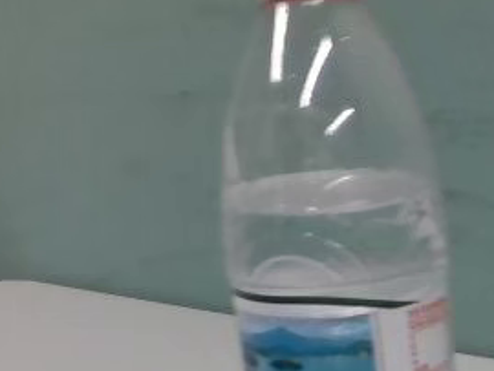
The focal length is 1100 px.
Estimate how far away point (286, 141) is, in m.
0.293
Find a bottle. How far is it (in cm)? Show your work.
Position in the image: (333, 225)
Endpoints: (234, 303), (445, 278)
Size in pixels = √((445 - 234)² + (303 - 278)²) = 212 px
Actual size ≈ 6.0 cm
Distance from the camera = focal length · actual size / size in pixels = 1100 · 6.0 / 212 = 31.1 cm
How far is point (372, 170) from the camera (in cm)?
29.7
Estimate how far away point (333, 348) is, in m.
0.297
